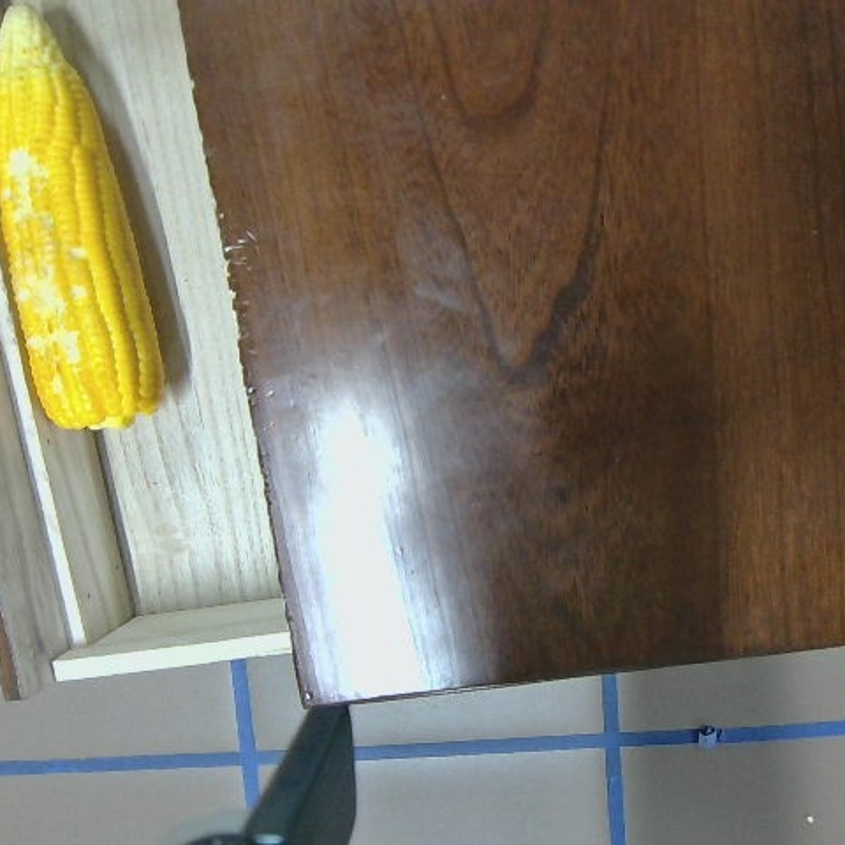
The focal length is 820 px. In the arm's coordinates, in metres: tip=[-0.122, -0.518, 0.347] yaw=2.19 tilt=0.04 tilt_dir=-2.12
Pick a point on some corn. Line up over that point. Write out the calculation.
Corn: at (88, 330)
Going straight down, the gripper lands at: (575, 550)
Error right in the image ≈ -0.200 m
Error up in the image ≈ 0.088 m
Image right, in the arm's axes = (cos(yaw), sin(yaw)) = (cos(2.19), sin(2.19)) = (-0.580, 0.814)
Image up, in the arm's axes = (-sin(yaw), cos(yaw)) = (-0.814, -0.580)
Move = error right · image right + error up · image up = -0.200 · (-0.580, 0.814) + 0.088 · (-0.814, -0.580) = (0.044, -0.214) m
Target = tip + move = (-0.122, -0.518) + (0.044, -0.214) = (-0.078, -0.732) m
Length of the move = √(0.044² + (-0.214)²) = 0.218 m
Lined up already (within 0.02 m)? 0.218 ≥ 0.02, so no
